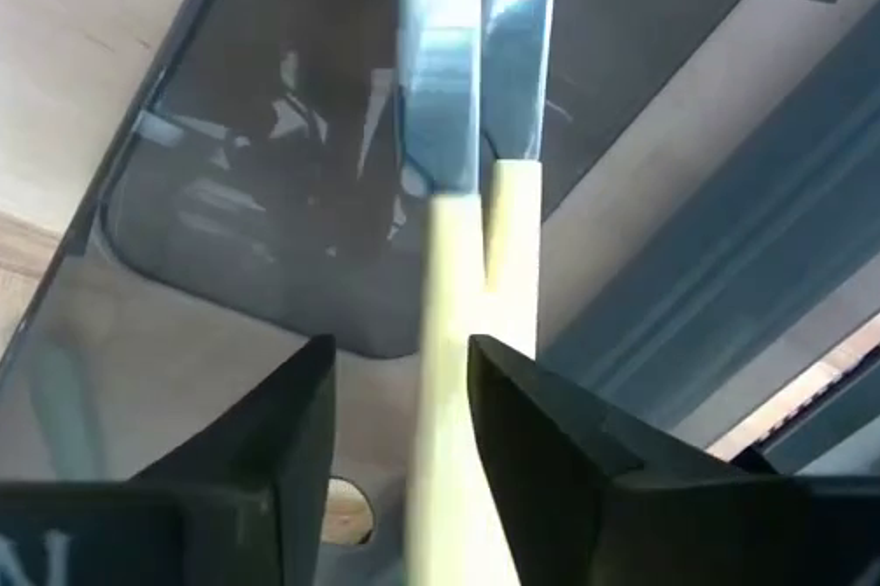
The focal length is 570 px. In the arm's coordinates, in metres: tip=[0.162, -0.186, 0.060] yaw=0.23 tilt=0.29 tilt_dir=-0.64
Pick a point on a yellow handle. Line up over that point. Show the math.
Yellow handle: at (450, 359)
Where the gripper would land: (350, 198)
Gap right in the picture: about 0.011 m
Gap up in the picture: about -0.009 m
Picture right, in the arm's axes = (cos(yaw), sin(yaw)) = (cos(0.23), sin(0.23)) = (0.974, 0.228)
Picture up, in the arm's axes = (-sin(yaw), cos(yaw)) = (-0.228, 0.974)
Move = gap right * picture right + gap up * picture up = 0.011 * (0.974, 0.228) + (-0.009) * (-0.228, 0.974) = (0.013, -0.006) m
Goal = tip + move = (0.162, -0.186) + (0.013, -0.006) = (0.175, -0.192) m
Distance to move = sqrt(0.013^2 + (-0.006)^2) = 0.014 m
Lined up to begin with (within 0.02 m)? 0.014 < 0.02, so yes
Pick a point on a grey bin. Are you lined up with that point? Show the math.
Grey bin: at (242, 149)
Where the gripper would land: (350, 198)
Gap right in the picture: about -0.030 m
Gap up in the picture: about 0.018 m
Picture right, in the arm's axes = (cos(yaw), sin(yaw)) = (cos(0.23), sin(0.23)) = (0.974, 0.228)
Picture up, in the arm's axes = (-sin(yaw), cos(yaw)) = (-0.228, 0.974)
Move = gap right * picture right + gap up * picture up = -0.030 * (0.974, 0.228) + 0.018 * (-0.228, 0.974) = (-0.033, 0.011) m
Goal = tip + move = (0.162, -0.186) + (-0.033, 0.011) = (0.129, -0.175) m
Distance to move = sqrt((-0.033)^2 + 0.011^2) = 0.035 m
Lined up (within 0.02 m)? 0.035 >= 0.02, so no
